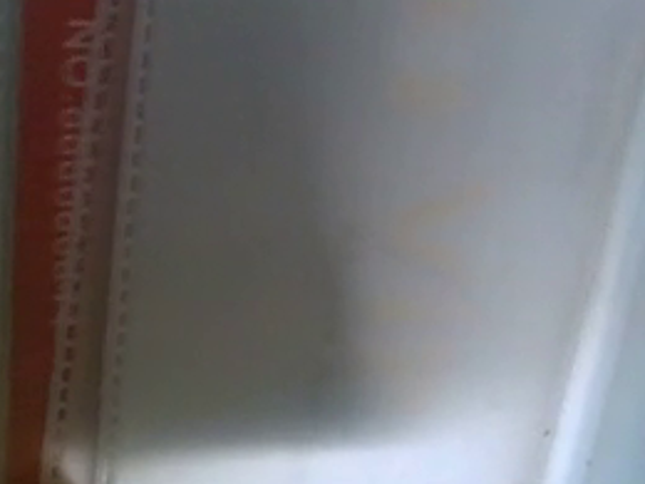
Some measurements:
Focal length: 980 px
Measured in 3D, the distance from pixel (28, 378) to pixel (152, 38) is 1.3 in.
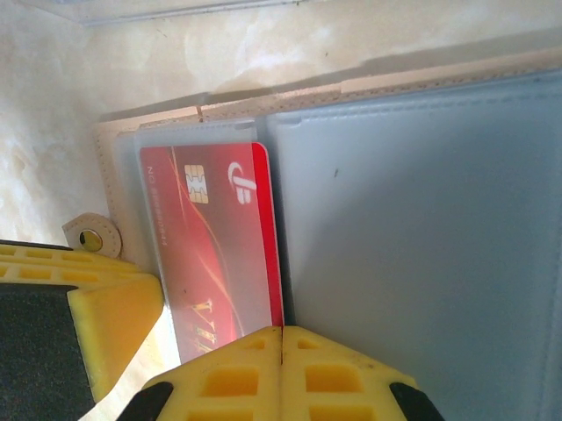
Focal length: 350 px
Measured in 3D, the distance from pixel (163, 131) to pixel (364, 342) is 3.2 in.
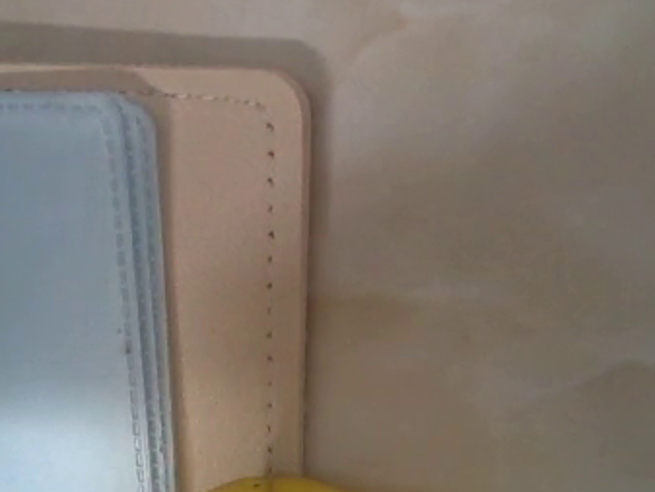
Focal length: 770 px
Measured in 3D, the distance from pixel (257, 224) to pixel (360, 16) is 1.0 in.
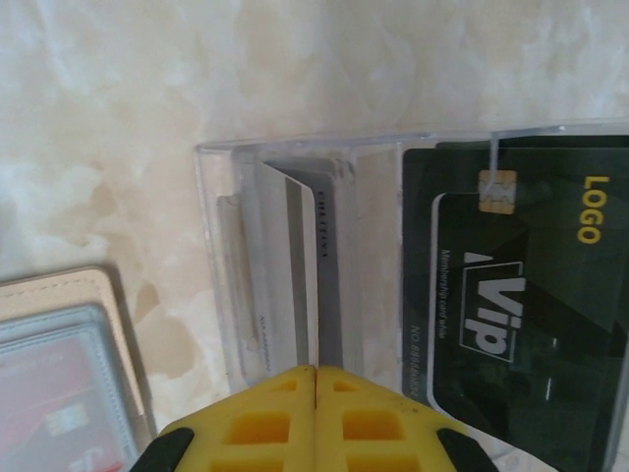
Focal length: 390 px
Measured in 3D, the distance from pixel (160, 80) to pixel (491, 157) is 3.9 in.
